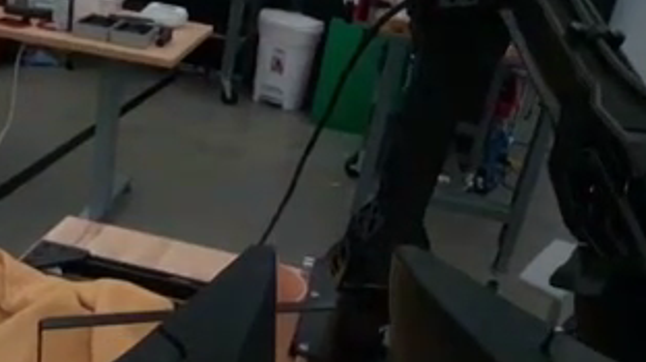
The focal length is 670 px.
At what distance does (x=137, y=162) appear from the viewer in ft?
10.995

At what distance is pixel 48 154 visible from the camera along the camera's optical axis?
3.274 meters

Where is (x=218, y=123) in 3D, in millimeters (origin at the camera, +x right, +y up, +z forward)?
(-659, 362, 4152)

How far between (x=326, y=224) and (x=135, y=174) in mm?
957

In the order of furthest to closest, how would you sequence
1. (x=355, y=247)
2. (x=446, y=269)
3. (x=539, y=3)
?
(x=355, y=247) > (x=539, y=3) > (x=446, y=269)

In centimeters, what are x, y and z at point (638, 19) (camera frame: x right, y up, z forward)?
(258.8, 133.3, 563.1)

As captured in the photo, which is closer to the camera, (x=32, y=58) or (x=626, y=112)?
(x=626, y=112)

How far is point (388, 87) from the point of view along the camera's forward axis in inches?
98.21

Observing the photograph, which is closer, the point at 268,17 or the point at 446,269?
the point at 446,269

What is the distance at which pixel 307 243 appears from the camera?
287.6 centimetres

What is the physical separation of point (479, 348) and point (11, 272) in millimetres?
664

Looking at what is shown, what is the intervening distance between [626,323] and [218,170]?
3207 mm

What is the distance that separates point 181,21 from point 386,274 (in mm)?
2159

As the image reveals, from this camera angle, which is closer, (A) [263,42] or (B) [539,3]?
(B) [539,3]

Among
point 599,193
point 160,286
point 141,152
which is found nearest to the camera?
point 599,193

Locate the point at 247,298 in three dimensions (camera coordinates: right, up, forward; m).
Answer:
(-0.010, -0.015, 0.084)

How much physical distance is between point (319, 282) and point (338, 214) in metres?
2.420

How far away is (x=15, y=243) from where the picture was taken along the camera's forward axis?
246.8 centimetres

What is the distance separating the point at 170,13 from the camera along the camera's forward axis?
2.649 meters

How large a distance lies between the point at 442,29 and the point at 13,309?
0.466m

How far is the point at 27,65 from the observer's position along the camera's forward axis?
4.586 m

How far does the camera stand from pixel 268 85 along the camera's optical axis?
4673mm

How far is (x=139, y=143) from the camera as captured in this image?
359.9 cm
